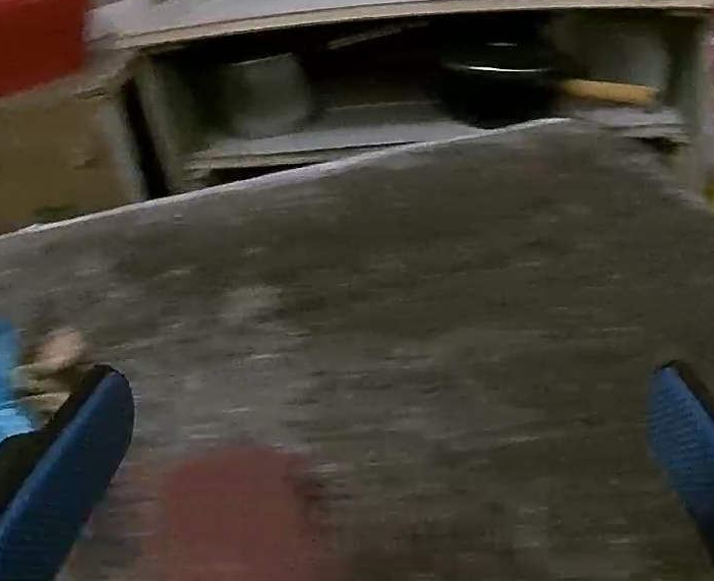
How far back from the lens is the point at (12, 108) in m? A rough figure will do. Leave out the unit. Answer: 0.64
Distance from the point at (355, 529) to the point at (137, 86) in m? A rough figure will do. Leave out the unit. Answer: 0.71
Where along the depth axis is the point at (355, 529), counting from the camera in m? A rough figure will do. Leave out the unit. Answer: 0.23
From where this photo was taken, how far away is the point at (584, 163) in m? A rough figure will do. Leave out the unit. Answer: 0.40
